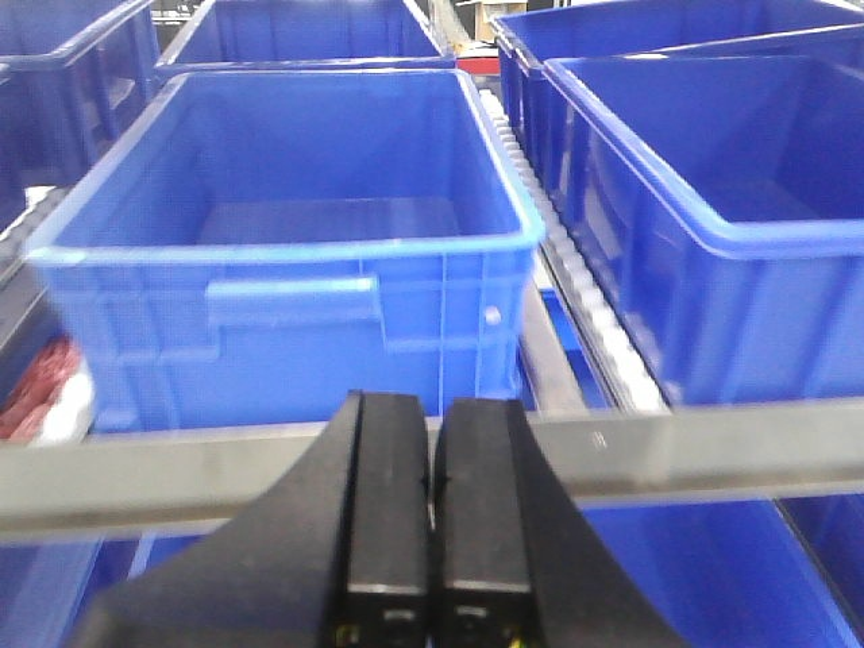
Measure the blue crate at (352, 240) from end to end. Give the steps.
Real size ~ 31.8 cm
Edge pixels: (29, 259), (543, 230)
Size in pixels = sqrt((543 - 29)**2 + (259 - 230)**2) = 515 px
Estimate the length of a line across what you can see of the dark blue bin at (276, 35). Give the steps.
Real size ~ 35.2 cm
Edge pixels: (175, 39), (432, 29)
Size in pixels = sqrt((432 - 175)**2 + (39 - 29)**2) = 257 px
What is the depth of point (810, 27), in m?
0.886
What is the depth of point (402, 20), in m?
1.197
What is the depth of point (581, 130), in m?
0.687
